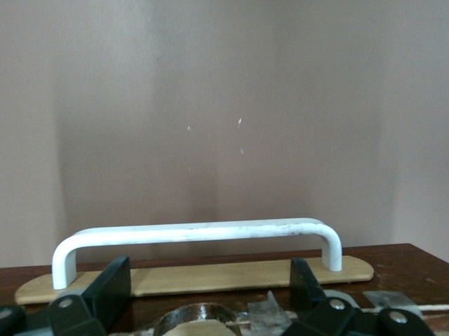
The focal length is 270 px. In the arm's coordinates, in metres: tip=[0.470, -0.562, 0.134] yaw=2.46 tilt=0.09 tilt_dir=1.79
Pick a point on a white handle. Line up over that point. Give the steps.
White handle: at (197, 234)
Going straight down, the gripper lands at: (208, 207)
Gap right in the picture ≈ -0.007 m
Gap up in the picture ≈ 0.019 m (measured parallel to the ground, though from here the point appears below the landing spot)
Picture right, in the arm's axes = (cos(yaw), sin(yaw)) = (cos(2.46), sin(2.46)) = (-0.777, 0.630)
Picture up, in the arm's axes = (-sin(yaw), cos(yaw)) = (-0.630, -0.777)
Move = gap right × picture right + gap up × picture up = -0.007 × (-0.777, 0.630) + 0.019 × (-0.630, -0.777) = (-0.007, -0.019) m
Goal = tip + move = (0.470, -0.562) + (-0.007, -0.019) = (0.463, -0.581) m
Length of the move = √((-0.007)² + (-0.019)²) = 0.02025 m
Already lined up (within 0.02 m)? 0.02025 ≥ 0.02, so no
